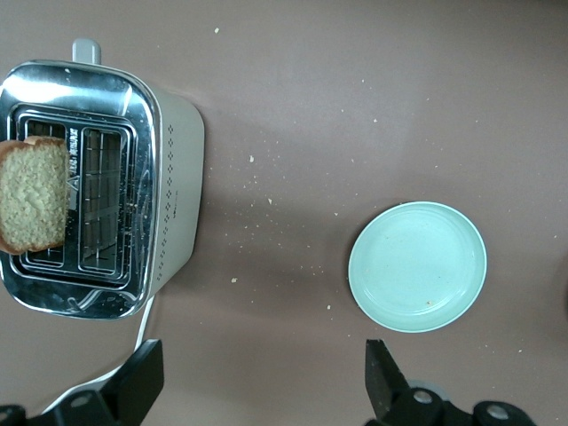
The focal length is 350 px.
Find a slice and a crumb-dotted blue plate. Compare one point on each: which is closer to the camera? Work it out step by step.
Slice: at (34, 164), depth ≈ 30.4 cm
Crumb-dotted blue plate: at (419, 259), depth ≈ 51.2 cm
Depths: 30.4 < 51.2
Answer: slice
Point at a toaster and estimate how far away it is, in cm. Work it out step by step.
Pixel: (133, 135)
Opposite edges: (102, 66), (102, 319)
Size in pixels = 319 − 66 = 253 px
Real size ≈ 24.4 cm
Depth = focal length × real size / size in pixels = 350 × 24.4 / 253 = 33.8 cm
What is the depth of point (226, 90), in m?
0.477
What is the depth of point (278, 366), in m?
0.557
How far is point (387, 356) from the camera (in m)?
0.132
